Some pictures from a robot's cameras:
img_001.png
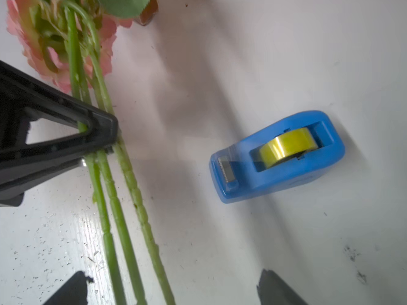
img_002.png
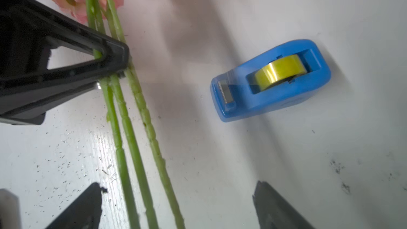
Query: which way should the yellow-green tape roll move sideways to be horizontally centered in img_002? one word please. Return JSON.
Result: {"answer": "left"}
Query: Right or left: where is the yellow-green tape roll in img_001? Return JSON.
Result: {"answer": "right"}
